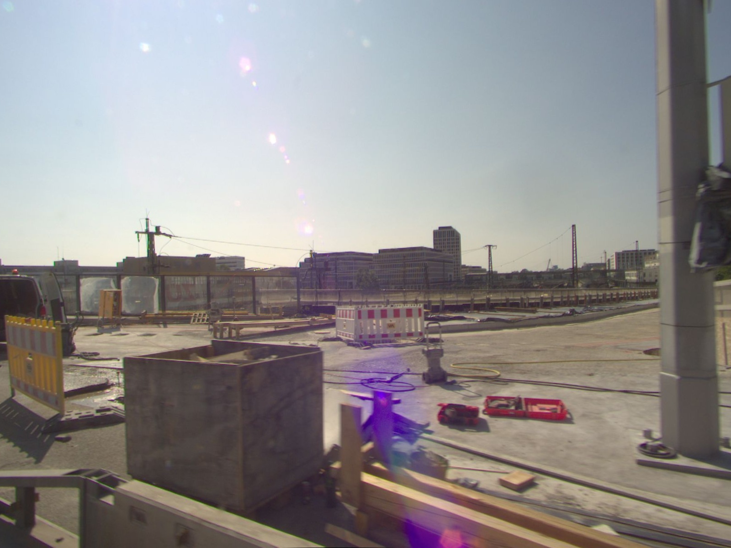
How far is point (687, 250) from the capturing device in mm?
4159

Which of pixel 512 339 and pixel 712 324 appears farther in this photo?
pixel 512 339

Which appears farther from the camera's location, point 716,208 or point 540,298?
point 540,298

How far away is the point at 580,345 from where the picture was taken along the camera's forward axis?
12725 millimetres

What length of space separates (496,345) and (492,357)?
295 cm

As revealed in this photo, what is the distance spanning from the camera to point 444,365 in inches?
343

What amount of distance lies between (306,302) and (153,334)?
24.4 feet

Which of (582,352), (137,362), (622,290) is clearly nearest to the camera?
(137,362)

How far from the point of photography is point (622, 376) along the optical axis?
23.8 ft

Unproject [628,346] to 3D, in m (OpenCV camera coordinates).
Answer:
(6.96, 1.87, 12.35)

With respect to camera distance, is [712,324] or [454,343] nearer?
[712,324]

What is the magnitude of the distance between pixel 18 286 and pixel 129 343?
11.6ft

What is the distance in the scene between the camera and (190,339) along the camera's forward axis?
48.3 feet

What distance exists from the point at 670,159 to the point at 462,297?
69.7 feet

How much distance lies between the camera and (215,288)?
1966 centimetres

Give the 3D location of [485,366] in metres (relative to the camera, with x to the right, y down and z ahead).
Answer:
(2.26, 1.68, 8.59)

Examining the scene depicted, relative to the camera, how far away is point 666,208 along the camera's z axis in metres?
4.30

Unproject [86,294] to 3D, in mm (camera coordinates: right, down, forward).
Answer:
(-12686, 899, 19589)

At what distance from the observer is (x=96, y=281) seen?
1957 cm

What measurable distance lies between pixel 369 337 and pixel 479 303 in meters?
14.3

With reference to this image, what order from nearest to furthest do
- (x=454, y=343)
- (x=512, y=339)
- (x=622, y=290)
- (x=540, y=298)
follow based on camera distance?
(x=454, y=343)
(x=512, y=339)
(x=540, y=298)
(x=622, y=290)

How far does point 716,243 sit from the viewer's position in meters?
3.90

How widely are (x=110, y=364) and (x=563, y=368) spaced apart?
9.07 m
